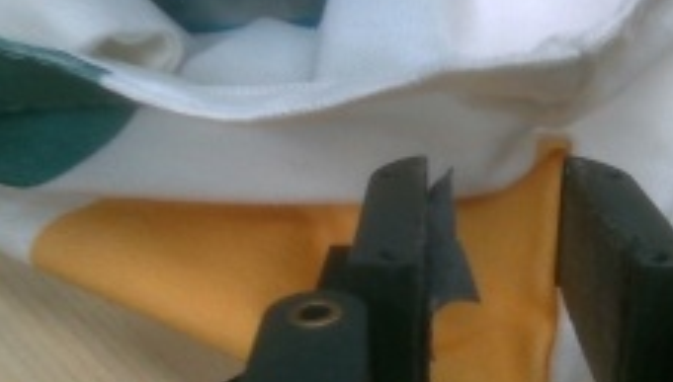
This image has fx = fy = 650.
The camera sees the surface at <182, 318> at a depth of 13.9 cm.
The range from the camera to the surface at <606, 137> is 14.3 cm.
Of the two, the surface at <644, 208> and the surface at <203, 226>, the farther is the surface at <203, 226>.
The surface at <493, 149> appears at a camera distance of 13.7 cm.
The camera is separated from the surface at <146, 25> by 15.3 cm.
